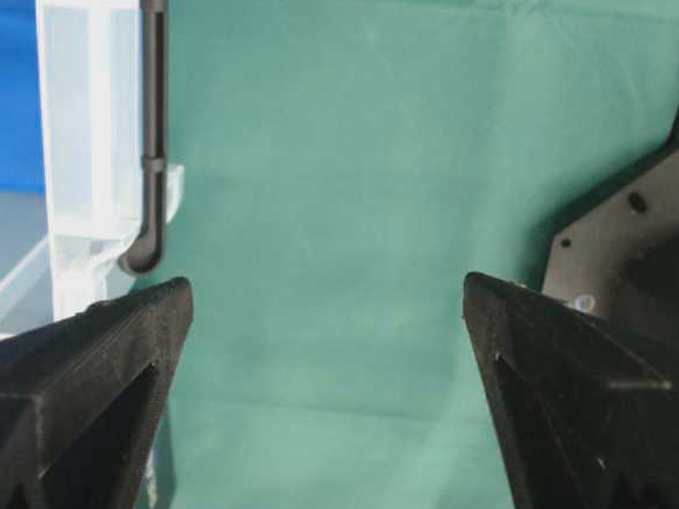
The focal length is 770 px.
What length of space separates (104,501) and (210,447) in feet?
1.193

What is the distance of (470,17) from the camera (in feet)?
1.221

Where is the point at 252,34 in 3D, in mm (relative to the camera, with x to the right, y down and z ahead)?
(-43, -108, 377)

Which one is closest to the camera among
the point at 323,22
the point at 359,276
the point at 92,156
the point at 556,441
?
the point at 556,441

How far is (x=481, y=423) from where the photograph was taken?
1.503 feet

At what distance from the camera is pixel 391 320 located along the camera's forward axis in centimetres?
43.4

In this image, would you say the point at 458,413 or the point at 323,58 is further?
the point at 458,413

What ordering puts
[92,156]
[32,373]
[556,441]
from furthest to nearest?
[92,156], [556,441], [32,373]

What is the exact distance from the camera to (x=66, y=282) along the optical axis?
234mm

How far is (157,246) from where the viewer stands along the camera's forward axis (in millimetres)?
314

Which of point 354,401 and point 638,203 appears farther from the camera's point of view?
point 354,401

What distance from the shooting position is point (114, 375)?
0.118 m

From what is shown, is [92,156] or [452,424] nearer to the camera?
[92,156]

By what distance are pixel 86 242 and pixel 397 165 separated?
0.200 m

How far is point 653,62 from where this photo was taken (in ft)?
1.239

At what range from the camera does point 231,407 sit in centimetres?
45.8

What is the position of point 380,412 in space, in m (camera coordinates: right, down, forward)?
(0.025, 0.095, 0.457)

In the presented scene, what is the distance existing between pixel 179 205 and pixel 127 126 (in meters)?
0.173

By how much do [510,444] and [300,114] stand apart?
0.283 m

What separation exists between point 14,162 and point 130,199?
17.1 centimetres

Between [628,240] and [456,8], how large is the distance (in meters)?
0.143

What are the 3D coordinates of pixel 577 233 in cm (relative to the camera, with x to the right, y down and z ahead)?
(12.0, -1.1, 38.7)

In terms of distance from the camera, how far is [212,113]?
0.392 meters
